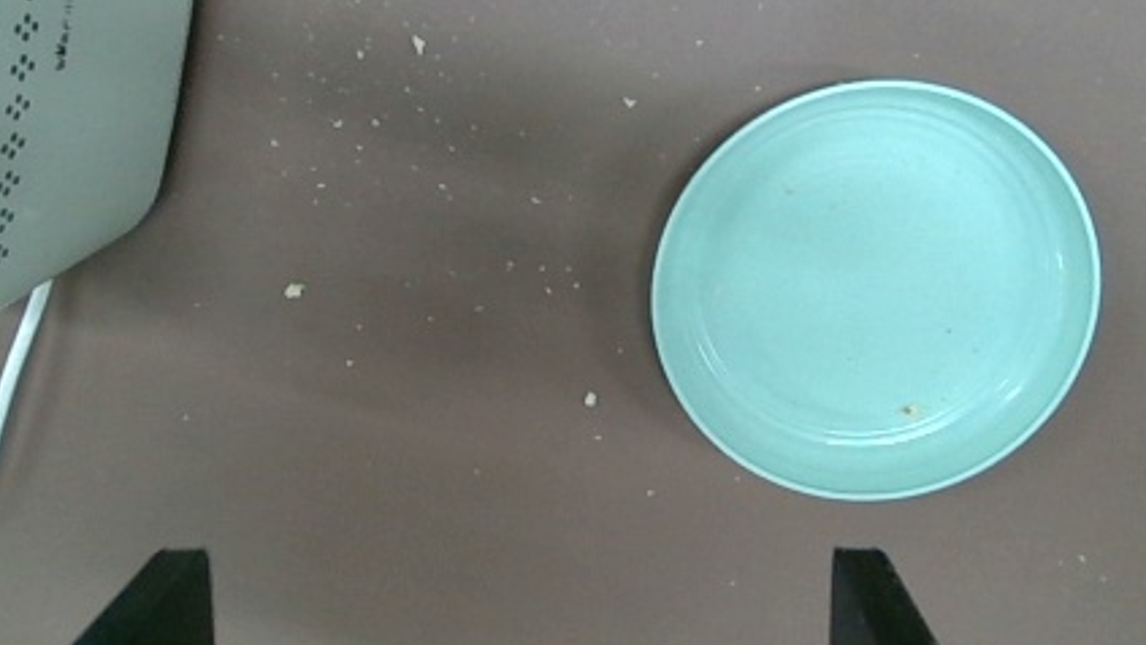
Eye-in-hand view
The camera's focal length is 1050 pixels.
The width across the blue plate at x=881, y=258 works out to 20 centimeters.
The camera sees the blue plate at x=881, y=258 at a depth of 48 centimeters.
